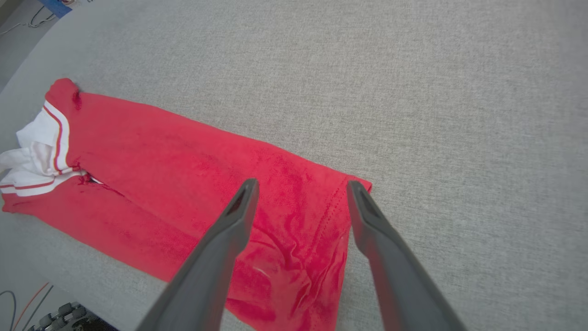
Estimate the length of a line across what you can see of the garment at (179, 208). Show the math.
Real size: about 13.9 cm
Edge pixels: (154, 275), (211, 127)
Size in pixels = sqrt((211 - 154)^2 + (275 - 127)^2) = 159 px
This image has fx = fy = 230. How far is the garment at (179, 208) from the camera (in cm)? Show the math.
Distance = focal length * real size / size in pixels = 230 * 13.9 / 159 = 20.1 cm
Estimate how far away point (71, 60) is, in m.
0.350
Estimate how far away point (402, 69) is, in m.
0.193
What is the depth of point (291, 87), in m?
0.213
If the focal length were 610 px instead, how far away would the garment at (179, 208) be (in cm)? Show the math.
Distance = focal length * real size / size in pixels = 610 * 13.9 / 159 = 53.3 cm
